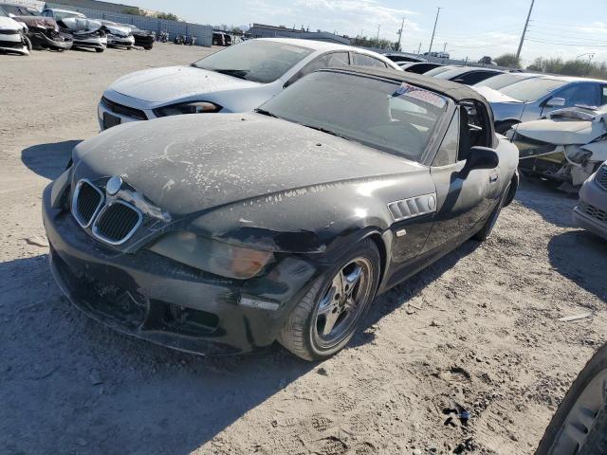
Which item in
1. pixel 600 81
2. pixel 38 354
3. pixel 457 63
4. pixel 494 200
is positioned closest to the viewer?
pixel 38 354

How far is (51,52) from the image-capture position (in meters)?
17.9

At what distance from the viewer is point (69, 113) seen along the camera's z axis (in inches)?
306

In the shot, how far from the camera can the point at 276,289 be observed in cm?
222

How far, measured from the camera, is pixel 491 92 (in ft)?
32.0

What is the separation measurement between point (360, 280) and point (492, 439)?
1039mm

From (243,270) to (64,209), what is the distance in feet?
3.81

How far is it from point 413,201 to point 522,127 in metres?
5.62

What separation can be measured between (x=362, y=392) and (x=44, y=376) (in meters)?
1.57

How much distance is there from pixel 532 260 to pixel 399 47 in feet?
246

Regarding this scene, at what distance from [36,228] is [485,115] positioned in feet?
12.6

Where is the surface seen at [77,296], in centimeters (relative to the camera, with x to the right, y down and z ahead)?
(-112, 34, 243)

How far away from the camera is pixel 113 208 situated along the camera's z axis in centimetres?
238

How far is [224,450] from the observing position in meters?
2.09

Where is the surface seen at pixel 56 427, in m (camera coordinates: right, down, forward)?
(-1.03, 0.84, 2.05)

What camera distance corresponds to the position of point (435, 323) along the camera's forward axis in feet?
11.2

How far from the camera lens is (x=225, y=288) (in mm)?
2182

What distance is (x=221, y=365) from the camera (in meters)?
2.59

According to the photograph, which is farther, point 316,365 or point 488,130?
point 488,130

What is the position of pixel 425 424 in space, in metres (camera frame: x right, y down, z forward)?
(0.61, 0.98, 2.45)

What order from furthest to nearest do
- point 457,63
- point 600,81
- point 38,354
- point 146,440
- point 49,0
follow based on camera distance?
point 49,0 > point 457,63 > point 600,81 > point 38,354 > point 146,440
